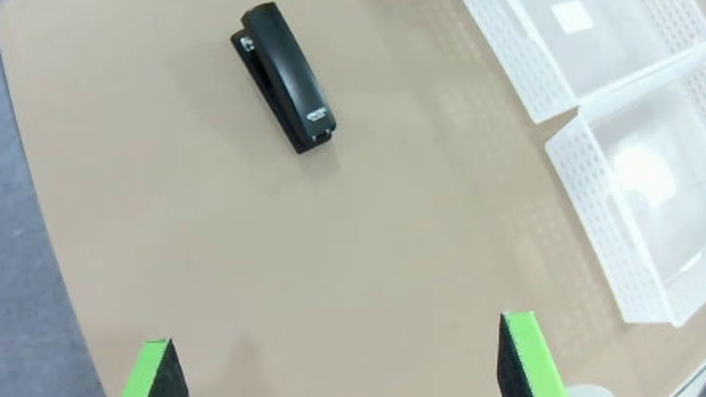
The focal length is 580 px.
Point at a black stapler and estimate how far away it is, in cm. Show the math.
Position in the image: (265, 42)
Edges: (247, 11), (320, 144)
Size in the image = √((320 − 247)² + (144 − 11)²) = 152 px
Physical size ≈ 11.9 cm
Depth = focal length × physical size ÷ size in the image = 580 × 11.9 ÷ 152 = 45.4 cm
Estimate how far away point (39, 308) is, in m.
1.244
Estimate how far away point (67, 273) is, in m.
0.408
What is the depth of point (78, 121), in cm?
44.3
